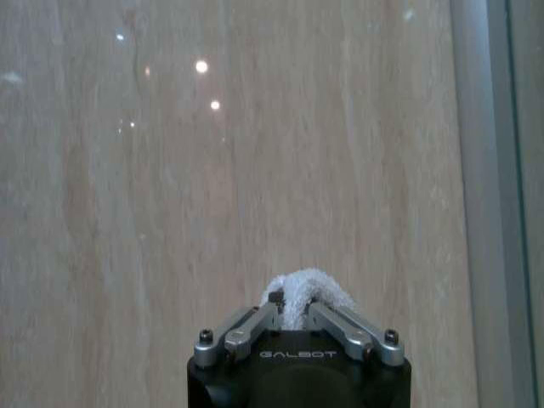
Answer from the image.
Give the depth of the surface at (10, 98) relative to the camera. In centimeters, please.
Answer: About 22.8 centimeters.
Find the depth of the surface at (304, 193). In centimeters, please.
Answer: Estimated at 25.3 centimeters.
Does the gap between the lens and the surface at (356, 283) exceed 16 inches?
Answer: no
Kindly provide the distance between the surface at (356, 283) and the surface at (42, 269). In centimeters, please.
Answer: Around 27.2 centimeters.
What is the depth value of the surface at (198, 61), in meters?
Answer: It's about 0.248 meters away.
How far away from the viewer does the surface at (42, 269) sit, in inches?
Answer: Around 9.1 inches.
